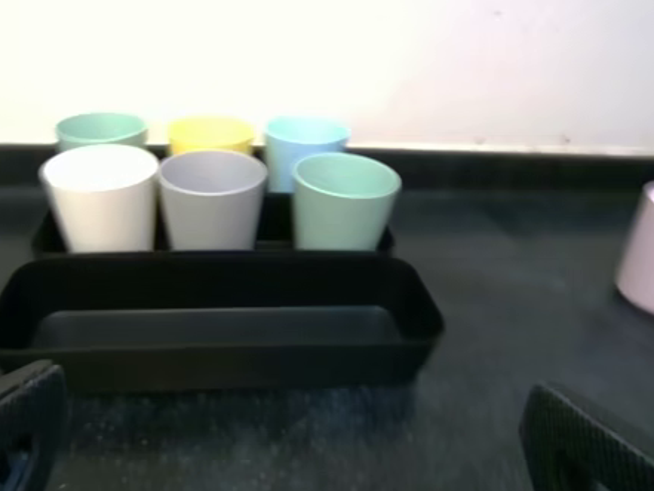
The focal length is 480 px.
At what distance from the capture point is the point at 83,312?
1.010ft

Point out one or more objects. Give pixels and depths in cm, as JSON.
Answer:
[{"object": "black plastic tray", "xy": [214, 362], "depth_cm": 25.7}]

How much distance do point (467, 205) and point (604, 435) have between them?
48.0cm

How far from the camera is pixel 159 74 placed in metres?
0.435

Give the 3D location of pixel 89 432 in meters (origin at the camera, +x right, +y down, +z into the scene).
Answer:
(-0.126, 0.099, 0.240)

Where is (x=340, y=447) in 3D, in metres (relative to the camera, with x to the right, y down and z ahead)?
(0.007, 0.108, 0.257)

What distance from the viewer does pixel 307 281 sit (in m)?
0.336

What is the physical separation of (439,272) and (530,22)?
0.869 feet

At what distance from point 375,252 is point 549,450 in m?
0.249

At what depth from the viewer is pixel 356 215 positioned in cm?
33.0

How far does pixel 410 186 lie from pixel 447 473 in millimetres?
341

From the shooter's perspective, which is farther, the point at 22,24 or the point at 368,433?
the point at 22,24

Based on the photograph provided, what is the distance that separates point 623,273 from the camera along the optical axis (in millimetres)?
420

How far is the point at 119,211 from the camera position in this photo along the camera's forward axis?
29.9 centimetres

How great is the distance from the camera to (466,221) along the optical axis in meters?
0.504

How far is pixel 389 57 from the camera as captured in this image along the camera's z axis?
0.474 m

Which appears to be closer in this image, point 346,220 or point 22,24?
point 346,220

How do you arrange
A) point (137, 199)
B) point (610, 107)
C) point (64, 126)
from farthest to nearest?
point (610, 107) → point (64, 126) → point (137, 199)
